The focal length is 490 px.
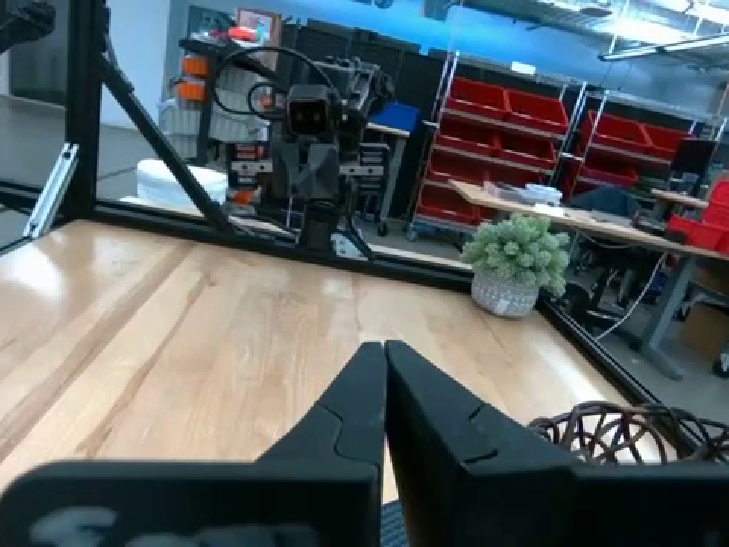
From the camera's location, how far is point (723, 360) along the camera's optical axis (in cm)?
298.6

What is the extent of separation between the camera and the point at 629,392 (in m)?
0.550

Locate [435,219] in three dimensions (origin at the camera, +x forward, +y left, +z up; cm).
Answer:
(412.4, -57.8, 44.7)

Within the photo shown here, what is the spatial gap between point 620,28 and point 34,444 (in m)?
5.309

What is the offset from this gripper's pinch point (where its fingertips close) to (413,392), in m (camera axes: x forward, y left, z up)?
(-0.030, -0.004, 0.000)

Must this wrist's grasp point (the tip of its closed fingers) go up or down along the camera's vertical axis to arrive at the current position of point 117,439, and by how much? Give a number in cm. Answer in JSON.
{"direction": "down", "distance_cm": 9.1}

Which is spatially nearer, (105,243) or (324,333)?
(324,333)

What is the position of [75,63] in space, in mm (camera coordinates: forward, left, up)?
(626, 385, 280)

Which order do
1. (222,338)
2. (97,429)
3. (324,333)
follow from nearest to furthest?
(97,429) < (222,338) < (324,333)

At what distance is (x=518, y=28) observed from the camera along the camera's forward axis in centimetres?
459.3

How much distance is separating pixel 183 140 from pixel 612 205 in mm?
2581

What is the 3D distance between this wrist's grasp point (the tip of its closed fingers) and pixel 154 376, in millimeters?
336

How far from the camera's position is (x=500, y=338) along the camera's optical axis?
636 millimetres

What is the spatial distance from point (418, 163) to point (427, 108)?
1.523 feet

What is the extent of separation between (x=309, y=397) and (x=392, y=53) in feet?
14.059

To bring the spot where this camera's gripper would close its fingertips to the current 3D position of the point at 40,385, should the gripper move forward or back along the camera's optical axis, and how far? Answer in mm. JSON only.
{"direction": "forward", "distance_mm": 236}

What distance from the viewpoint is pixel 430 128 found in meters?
4.044

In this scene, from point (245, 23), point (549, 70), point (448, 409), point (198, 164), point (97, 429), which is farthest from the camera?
point (549, 70)

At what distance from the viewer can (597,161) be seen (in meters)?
4.117

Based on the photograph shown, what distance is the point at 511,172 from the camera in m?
4.040

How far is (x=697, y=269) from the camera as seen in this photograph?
9.906 feet

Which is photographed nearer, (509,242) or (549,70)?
(509,242)

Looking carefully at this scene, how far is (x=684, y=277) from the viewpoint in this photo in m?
2.927

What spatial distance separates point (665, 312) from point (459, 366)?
118.33 inches

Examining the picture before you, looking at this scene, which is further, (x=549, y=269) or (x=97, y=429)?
(x=549, y=269)

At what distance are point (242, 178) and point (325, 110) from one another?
0.124 m

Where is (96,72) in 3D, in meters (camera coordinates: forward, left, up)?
(0.635, 0.361, 0.271)
